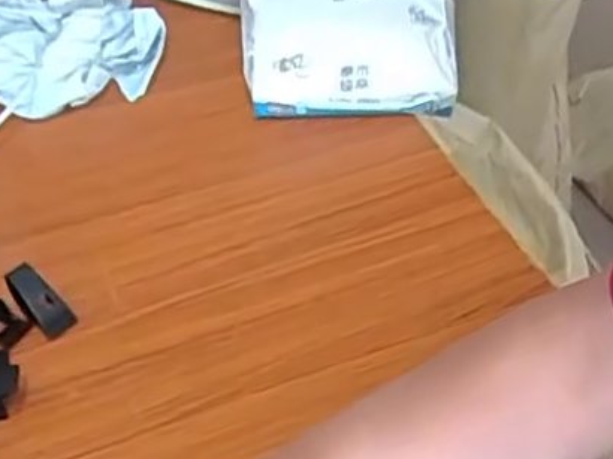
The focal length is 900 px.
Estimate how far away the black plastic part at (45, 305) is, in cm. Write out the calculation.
Endpoints: (11, 270), (66, 332)
Actual size ≈ 4.5 cm
Size in pixels = √((66 - 11)² + (332 - 270)²) = 83 px
Depth = focal length · actual size / size in pixels = 900 · 4.5 / 83 = 48.8 cm
